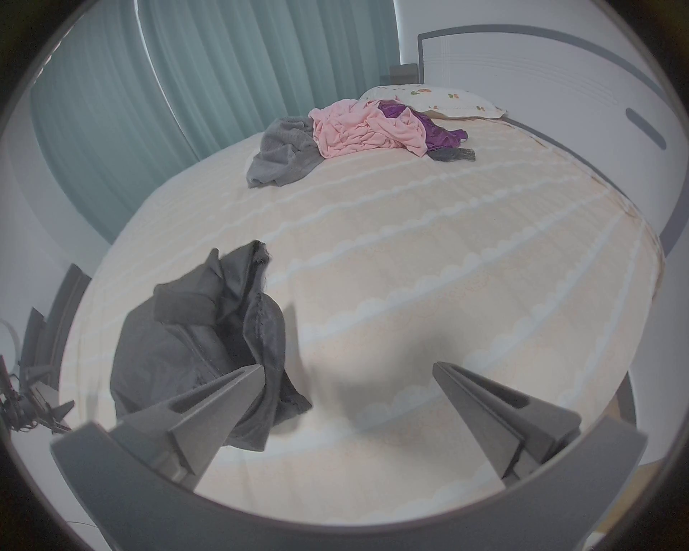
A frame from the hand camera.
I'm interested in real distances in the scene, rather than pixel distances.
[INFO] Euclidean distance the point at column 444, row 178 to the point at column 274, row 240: 274 mm
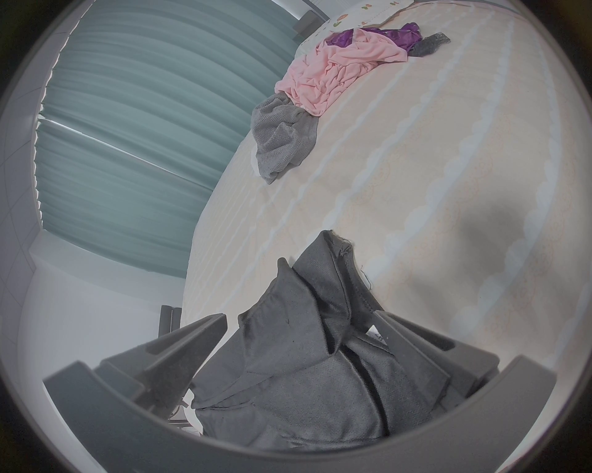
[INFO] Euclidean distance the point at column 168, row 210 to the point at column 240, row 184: 1471 mm
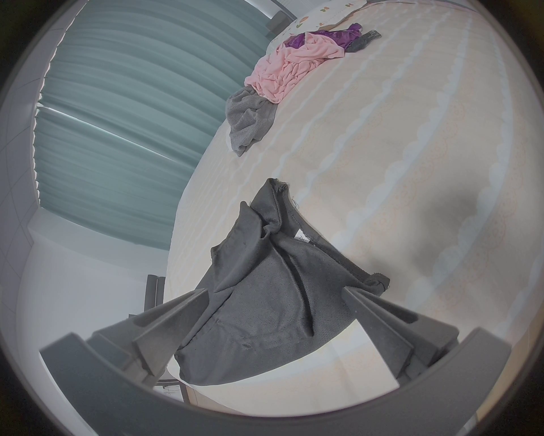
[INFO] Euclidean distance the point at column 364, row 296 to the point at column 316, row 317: 58 mm
